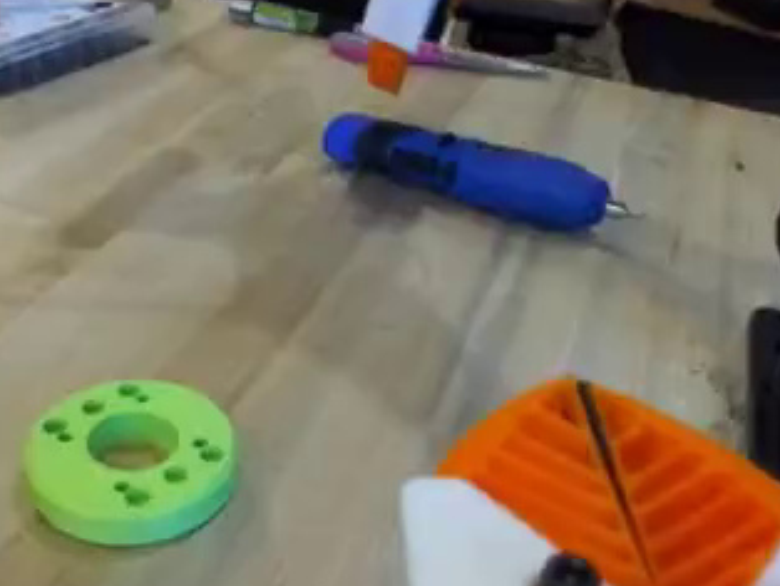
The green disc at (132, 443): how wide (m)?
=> 0.084
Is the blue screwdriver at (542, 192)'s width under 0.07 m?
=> yes
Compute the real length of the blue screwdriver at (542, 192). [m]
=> 0.225
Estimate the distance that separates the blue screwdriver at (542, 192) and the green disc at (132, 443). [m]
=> 0.328
